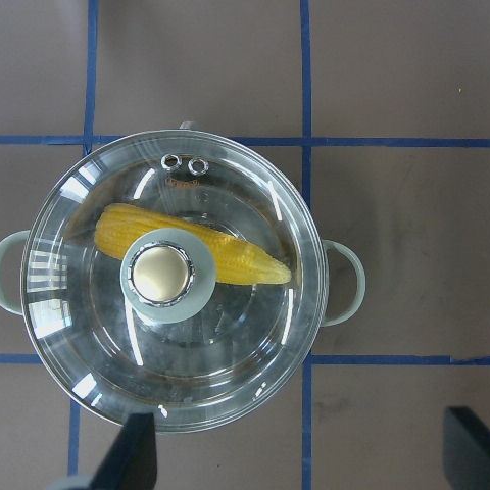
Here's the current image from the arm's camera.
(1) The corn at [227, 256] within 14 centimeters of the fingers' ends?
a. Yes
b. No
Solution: b
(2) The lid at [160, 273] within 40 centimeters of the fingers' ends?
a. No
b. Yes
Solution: b
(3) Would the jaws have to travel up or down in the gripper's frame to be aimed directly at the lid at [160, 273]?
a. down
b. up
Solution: b
